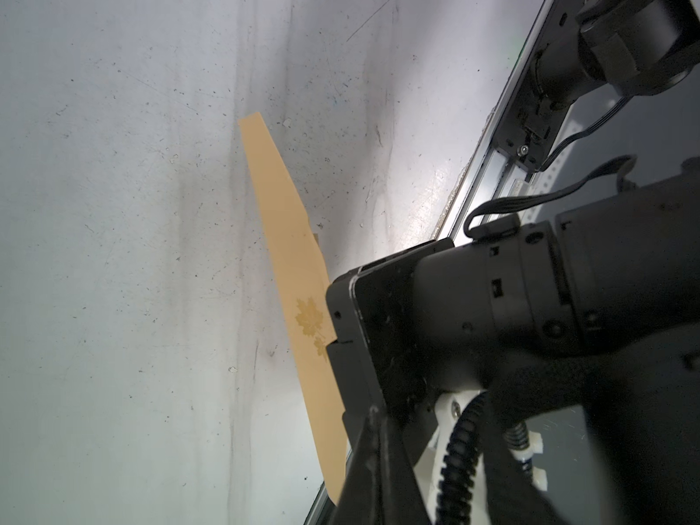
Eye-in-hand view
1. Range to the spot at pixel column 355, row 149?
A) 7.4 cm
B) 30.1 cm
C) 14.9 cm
B
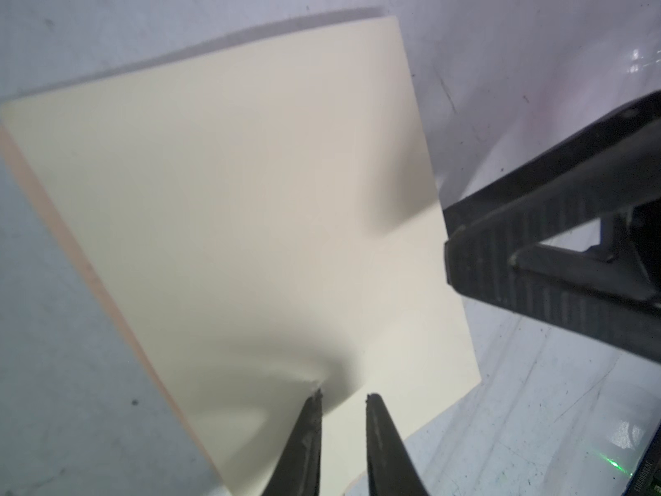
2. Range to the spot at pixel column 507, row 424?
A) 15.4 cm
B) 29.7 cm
A
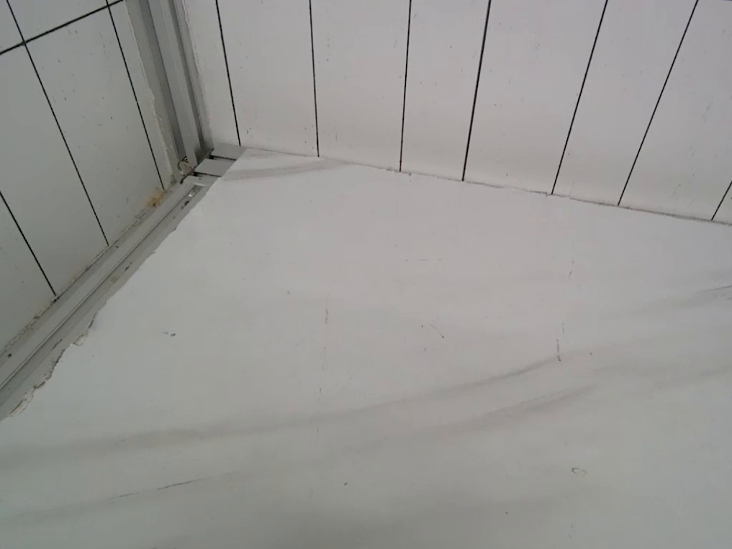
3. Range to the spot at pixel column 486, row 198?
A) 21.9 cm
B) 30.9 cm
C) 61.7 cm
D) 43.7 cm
D
